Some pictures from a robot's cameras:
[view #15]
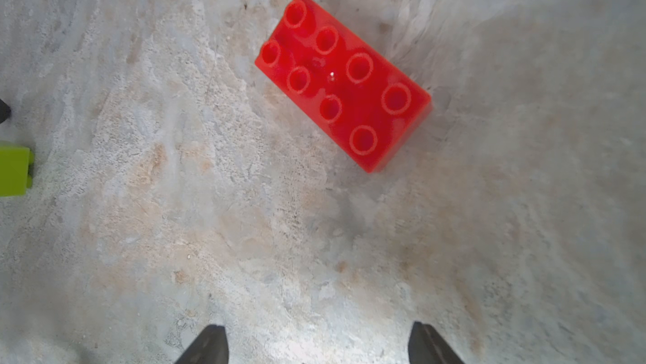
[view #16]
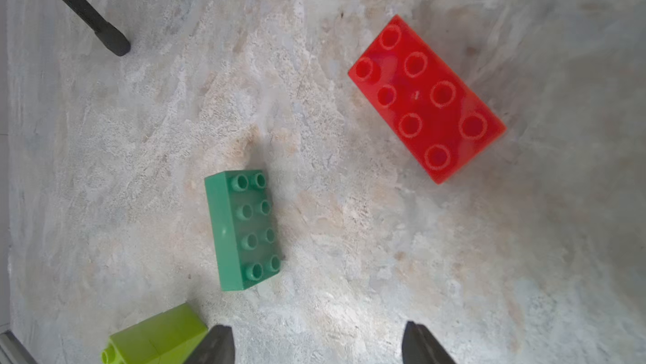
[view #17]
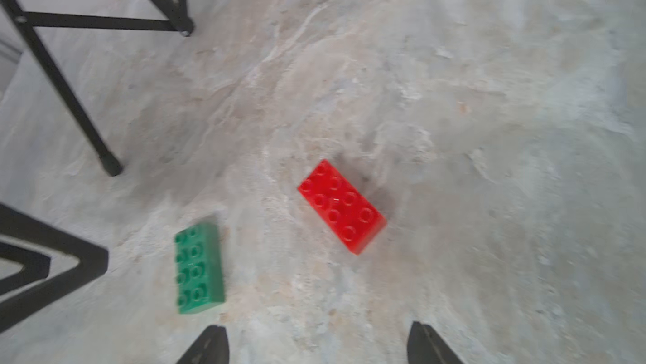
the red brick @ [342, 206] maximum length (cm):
6.5
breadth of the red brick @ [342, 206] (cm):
3.1
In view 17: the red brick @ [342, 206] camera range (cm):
21.8
